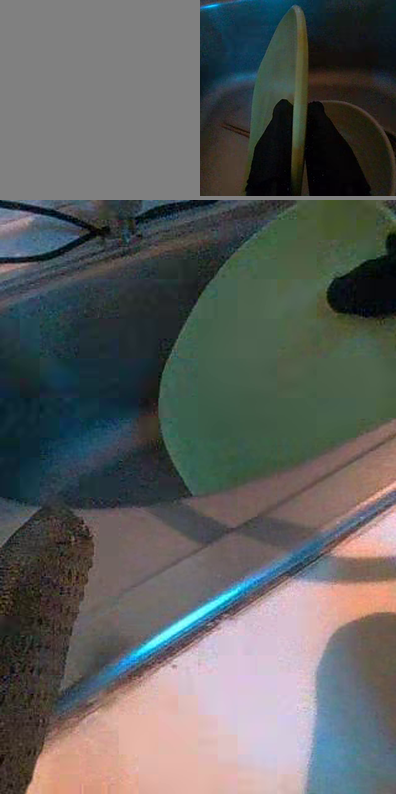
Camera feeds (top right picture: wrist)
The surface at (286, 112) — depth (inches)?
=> 3.1
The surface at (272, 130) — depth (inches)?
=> 2.7
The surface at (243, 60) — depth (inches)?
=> 13.6
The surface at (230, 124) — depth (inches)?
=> 12.4
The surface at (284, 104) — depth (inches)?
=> 3.4
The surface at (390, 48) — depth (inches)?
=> 11.6
